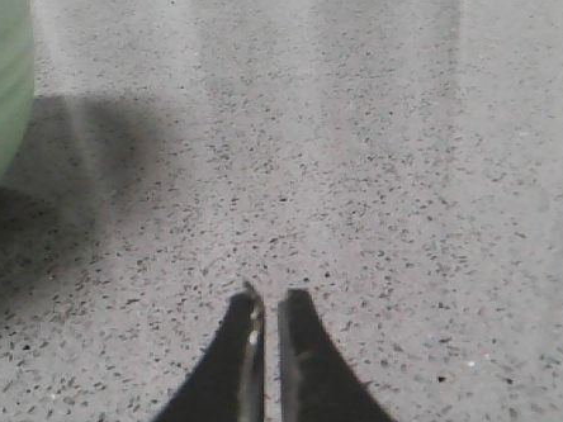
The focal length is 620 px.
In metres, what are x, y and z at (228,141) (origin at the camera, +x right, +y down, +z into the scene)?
(-0.025, -0.034, 0.297)

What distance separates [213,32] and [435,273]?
0.28m

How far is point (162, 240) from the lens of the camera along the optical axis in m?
0.24

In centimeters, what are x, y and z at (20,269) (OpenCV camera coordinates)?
(-9.7, 2.2, 23.2)

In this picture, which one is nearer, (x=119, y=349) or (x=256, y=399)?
(x=256, y=399)

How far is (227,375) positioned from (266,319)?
0.02 metres

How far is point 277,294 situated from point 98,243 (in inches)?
3.07

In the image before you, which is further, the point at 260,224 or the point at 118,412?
the point at 260,224

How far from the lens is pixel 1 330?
20.7 centimetres

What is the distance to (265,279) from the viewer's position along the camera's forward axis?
0.21 meters

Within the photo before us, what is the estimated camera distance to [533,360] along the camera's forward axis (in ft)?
0.58

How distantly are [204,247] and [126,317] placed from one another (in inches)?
1.59

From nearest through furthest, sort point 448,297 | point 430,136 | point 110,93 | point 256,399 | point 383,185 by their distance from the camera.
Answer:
point 256,399 < point 448,297 < point 383,185 < point 430,136 < point 110,93

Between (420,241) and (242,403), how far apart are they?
0.15 m

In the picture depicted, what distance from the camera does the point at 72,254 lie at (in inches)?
9.34

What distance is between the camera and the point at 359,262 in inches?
8.52

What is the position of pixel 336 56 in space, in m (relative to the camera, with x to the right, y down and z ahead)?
(0.033, -0.093, 0.370)

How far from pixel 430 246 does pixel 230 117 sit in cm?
14.0

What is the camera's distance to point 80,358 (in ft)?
0.64

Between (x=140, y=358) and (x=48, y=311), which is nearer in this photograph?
(x=140, y=358)

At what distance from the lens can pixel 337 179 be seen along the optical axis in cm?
26.1

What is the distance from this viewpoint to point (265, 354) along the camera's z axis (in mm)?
93

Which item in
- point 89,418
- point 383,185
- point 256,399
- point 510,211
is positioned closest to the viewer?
point 256,399
